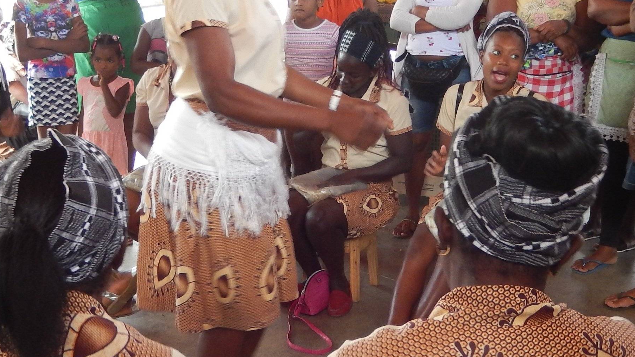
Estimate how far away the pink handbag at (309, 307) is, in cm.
369.1
